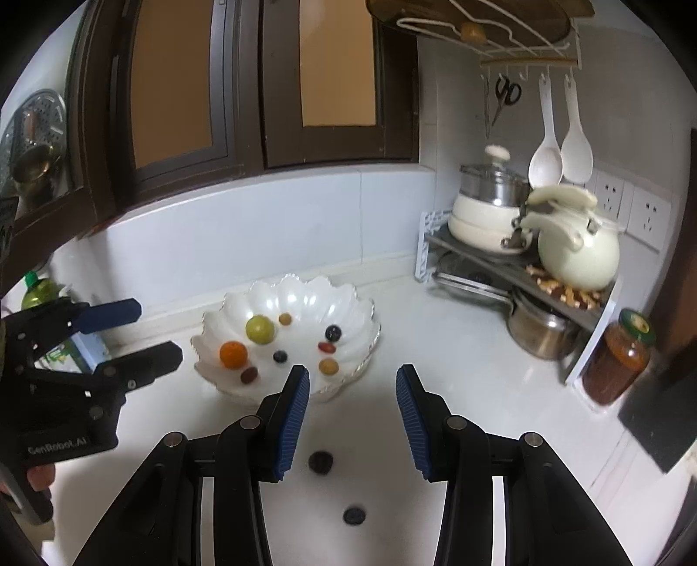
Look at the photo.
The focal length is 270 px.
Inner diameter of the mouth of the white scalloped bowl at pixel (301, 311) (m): 0.26
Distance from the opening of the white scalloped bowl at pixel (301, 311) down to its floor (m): 0.06
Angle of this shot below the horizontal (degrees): 30
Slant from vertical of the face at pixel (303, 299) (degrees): 42
